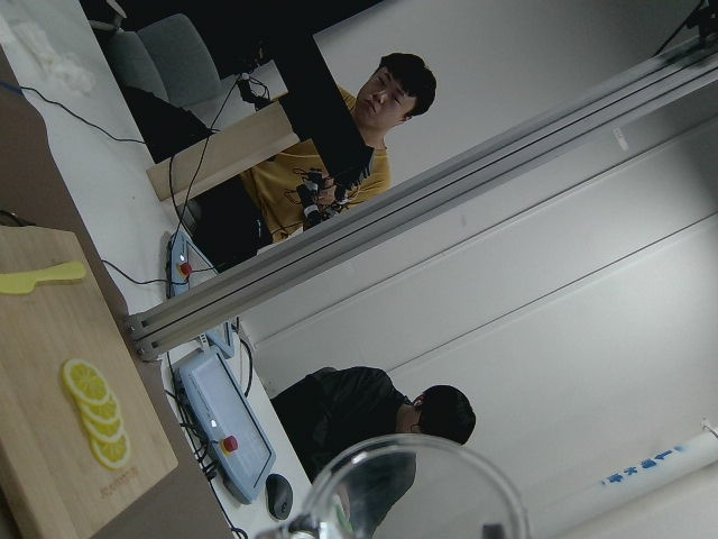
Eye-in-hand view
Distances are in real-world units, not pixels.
point x=534, y=380 to point x=687, y=394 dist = 0.76 metres
closest between point x=672, y=66 and point x=445, y=347 = point x=672, y=66
depth order point x=398, y=422 vs point x=534, y=380 - farther = point x=534, y=380
lens-to-point x=625, y=482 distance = 2.23 metres
